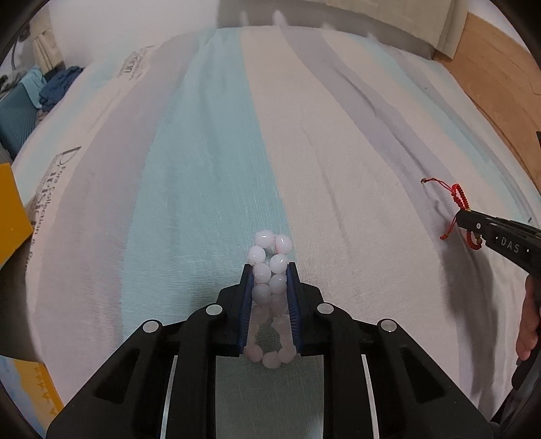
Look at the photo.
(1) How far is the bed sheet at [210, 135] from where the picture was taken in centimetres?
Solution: 23.5 cm
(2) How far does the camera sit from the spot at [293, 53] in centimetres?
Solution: 43.1 cm
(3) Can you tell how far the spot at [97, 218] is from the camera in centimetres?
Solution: 16.7 cm
